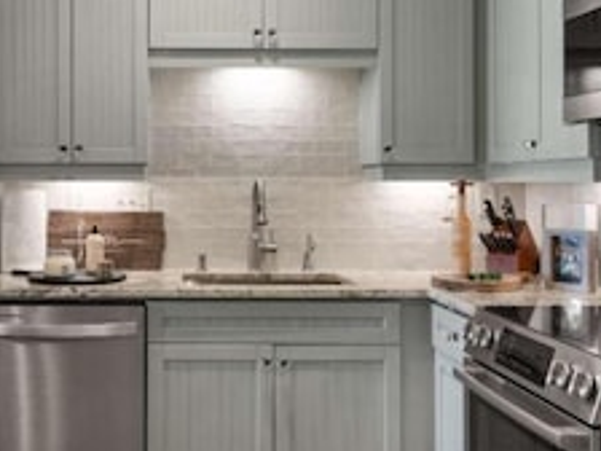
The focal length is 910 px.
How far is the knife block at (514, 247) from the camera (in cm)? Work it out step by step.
Endpoints: (482, 242), (537, 243)
Actual span ≈ 21.9 cm
Span in pixels = √((537 - 482)² + (243 - 242)²) = 55 px
Depth = focal length · actual span / span in pixels = 910 · 21.9 / 55 = 362.3 cm
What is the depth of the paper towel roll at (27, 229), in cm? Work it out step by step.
Endpoints: (24, 186), (25, 268)
Actual span ≈ 35.8 cm
Span in pixels = √((25 - 24)² + (268 - 186)²) = 82 px
Depth = focal length · actual span / span in pixels = 910 · 35.8 / 82 = 397.3 cm
